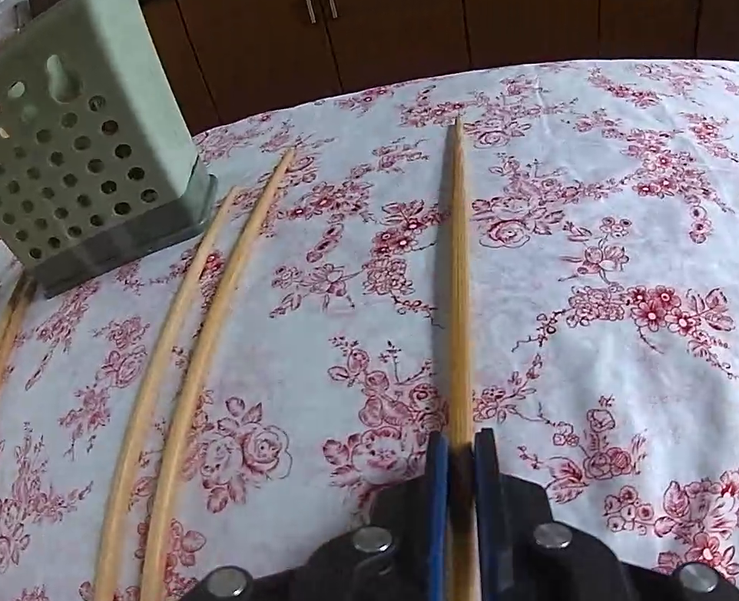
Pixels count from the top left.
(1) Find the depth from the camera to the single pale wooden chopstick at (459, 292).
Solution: 6.4 inches.
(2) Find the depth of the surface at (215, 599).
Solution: 2.5 inches.
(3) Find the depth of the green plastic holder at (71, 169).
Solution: 7.7 inches.
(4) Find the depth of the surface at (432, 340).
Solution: 6.1 inches.
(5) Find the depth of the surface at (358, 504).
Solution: 4.8 inches.
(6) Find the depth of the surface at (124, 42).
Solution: 6.7 inches.
